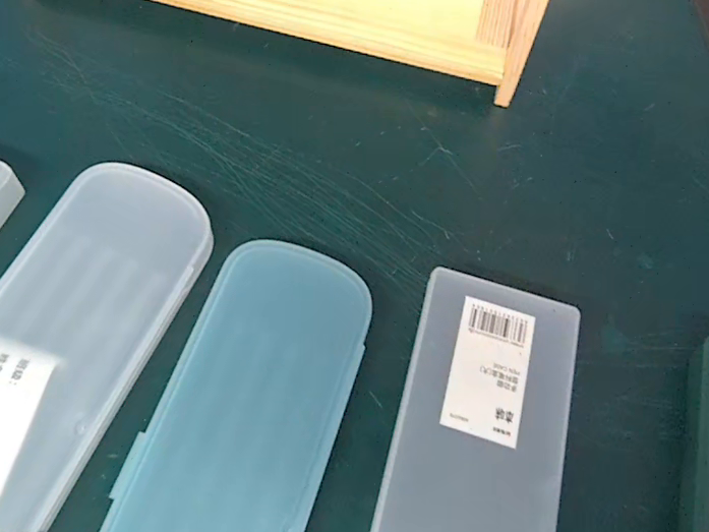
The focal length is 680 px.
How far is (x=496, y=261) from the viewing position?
36.3cm

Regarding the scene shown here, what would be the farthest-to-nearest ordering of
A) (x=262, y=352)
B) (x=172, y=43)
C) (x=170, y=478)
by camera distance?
(x=172, y=43) > (x=262, y=352) > (x=170, y=478)

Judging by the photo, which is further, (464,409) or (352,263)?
(352,263)

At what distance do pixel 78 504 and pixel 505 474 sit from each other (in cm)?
18.4

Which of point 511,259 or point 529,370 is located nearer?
point 529,370

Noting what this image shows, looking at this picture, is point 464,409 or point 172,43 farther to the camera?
point 172,43

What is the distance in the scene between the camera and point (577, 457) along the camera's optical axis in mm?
324

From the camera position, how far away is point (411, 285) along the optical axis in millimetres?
355

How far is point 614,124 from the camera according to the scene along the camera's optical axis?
40.2 cm

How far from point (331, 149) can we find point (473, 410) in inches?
6.24

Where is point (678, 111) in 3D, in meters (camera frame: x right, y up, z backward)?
(0.199, 0.090, -0.409)

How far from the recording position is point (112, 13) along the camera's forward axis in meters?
0.415

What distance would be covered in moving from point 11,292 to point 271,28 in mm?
191

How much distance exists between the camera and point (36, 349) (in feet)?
1.052

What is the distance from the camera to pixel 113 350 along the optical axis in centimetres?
32.2

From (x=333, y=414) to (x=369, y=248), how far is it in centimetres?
8.7

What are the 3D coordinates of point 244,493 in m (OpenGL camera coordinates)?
(-0.045, -0.087, -0.298)

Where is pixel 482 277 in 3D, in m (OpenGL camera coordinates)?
(0.068, -0.003, -0.359)

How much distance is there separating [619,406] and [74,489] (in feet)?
0.830

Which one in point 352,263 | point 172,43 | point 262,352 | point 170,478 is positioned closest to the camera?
point 170,478

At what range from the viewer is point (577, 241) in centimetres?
37.0

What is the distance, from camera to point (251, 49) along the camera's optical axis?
410 millimetres

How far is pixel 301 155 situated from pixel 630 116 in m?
0.200
